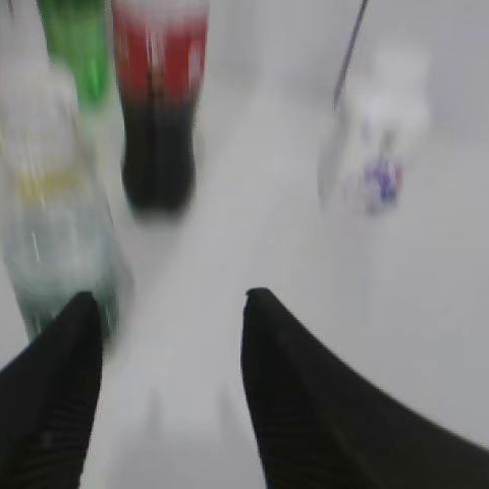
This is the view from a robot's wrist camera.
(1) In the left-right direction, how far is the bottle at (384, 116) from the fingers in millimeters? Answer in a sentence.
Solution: The lateral shift required before the jaws line up with the bottle at (384, 116) is 150mm to the right.
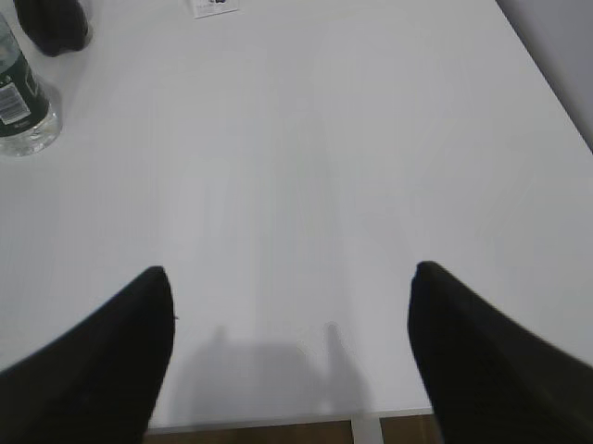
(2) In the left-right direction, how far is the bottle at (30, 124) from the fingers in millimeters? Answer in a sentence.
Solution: The lateral shift required before the jaws line up with the bottle at (30, 124) is 194mm to the left.
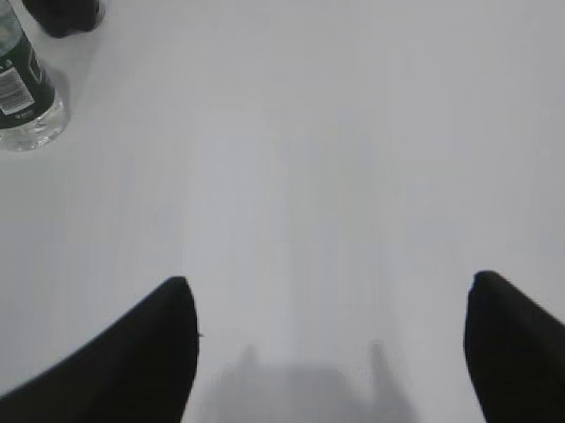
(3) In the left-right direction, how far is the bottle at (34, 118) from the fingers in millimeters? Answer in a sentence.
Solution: The lateral shift required before the jaws line up with the bottle at (34, 118) is 195mm to the left.
